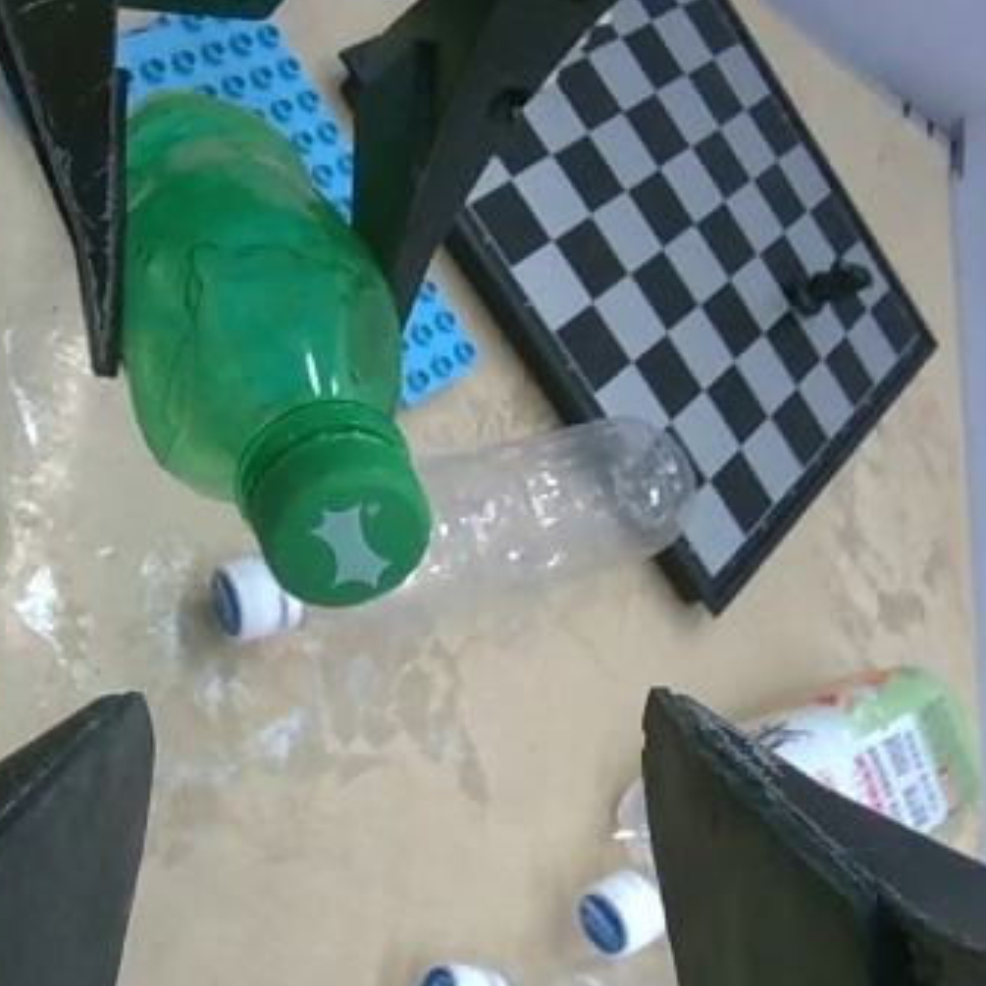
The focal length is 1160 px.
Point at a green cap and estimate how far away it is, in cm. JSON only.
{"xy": [334, 504], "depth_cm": 18.9}
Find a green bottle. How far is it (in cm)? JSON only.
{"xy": [260, 337], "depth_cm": 21.3}
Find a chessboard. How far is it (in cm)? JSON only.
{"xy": [666, 248], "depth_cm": 60.7}
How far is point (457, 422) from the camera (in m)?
0.53
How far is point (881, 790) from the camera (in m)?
0.51
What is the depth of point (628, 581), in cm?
56.1
